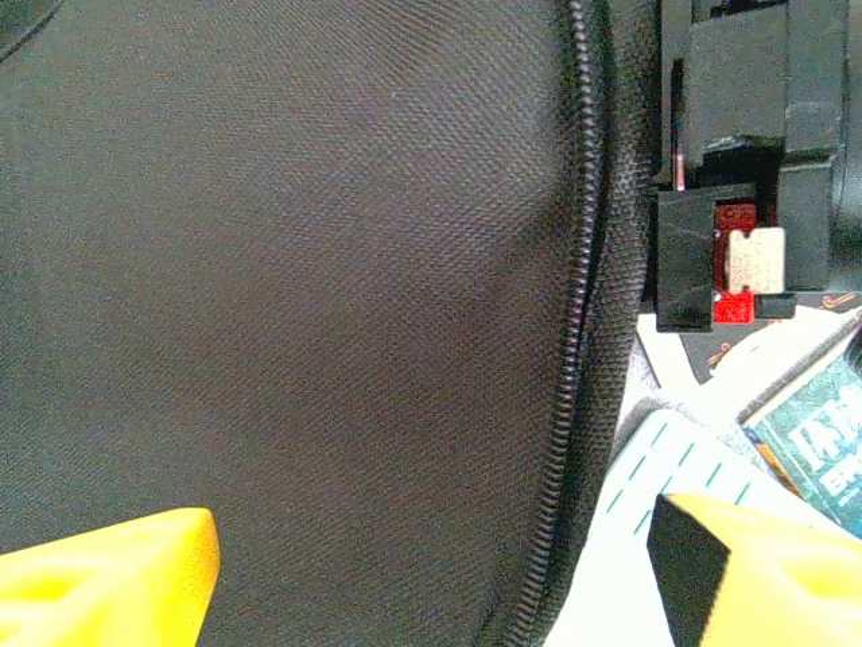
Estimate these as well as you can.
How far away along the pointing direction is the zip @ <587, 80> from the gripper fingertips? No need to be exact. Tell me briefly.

Approx. 4 cm.

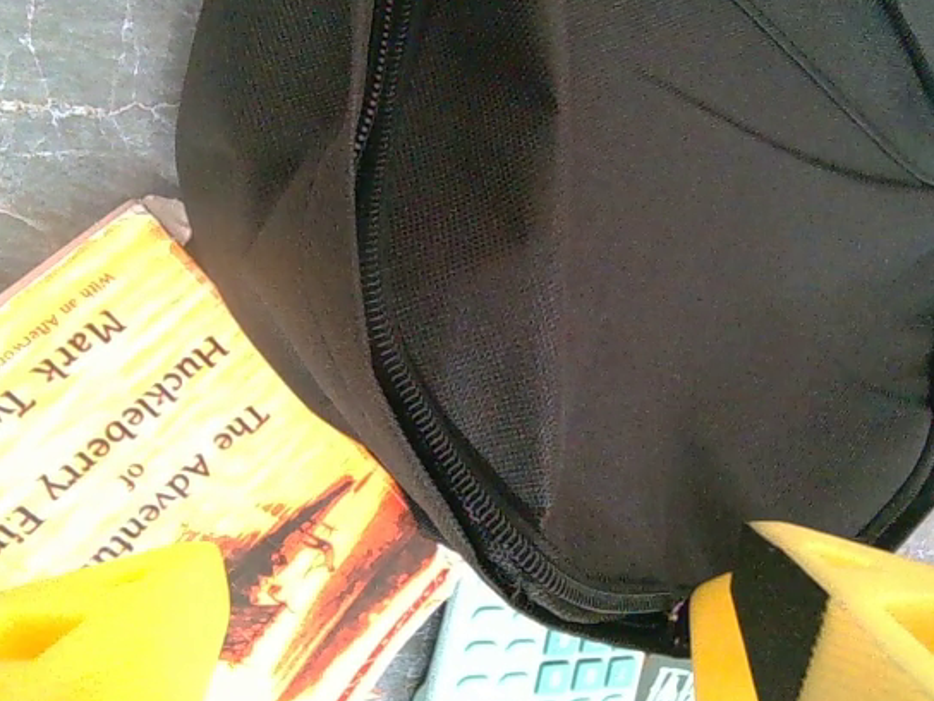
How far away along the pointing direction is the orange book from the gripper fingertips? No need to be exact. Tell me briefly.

Approx. 8 cm.

